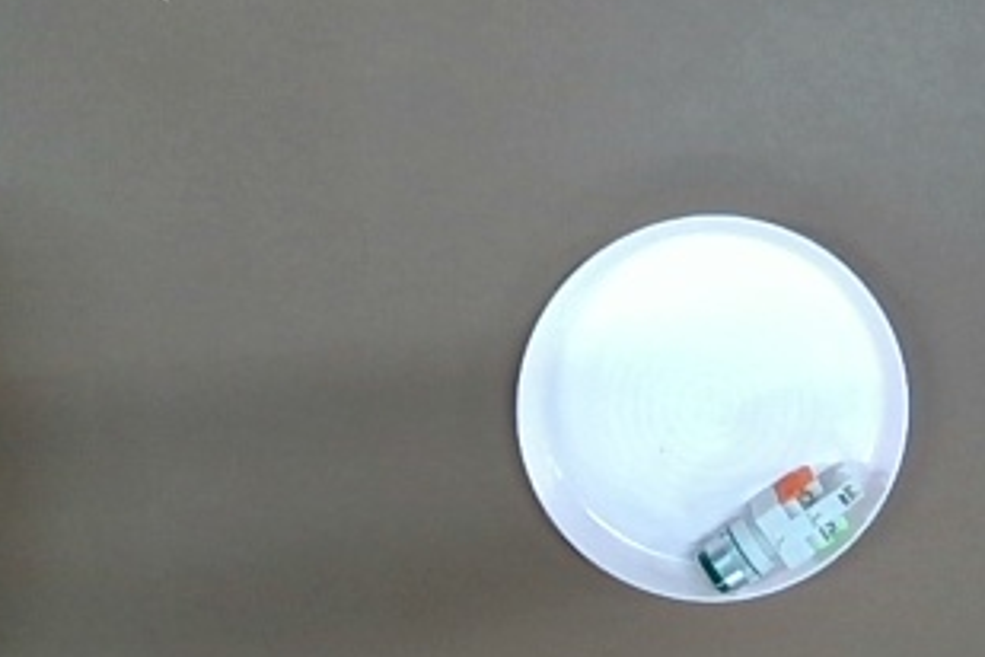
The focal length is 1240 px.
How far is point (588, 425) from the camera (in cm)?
59.7
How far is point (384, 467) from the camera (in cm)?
60.6
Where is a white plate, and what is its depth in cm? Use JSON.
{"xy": [715, 355], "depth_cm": 59.1}
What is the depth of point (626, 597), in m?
0.613
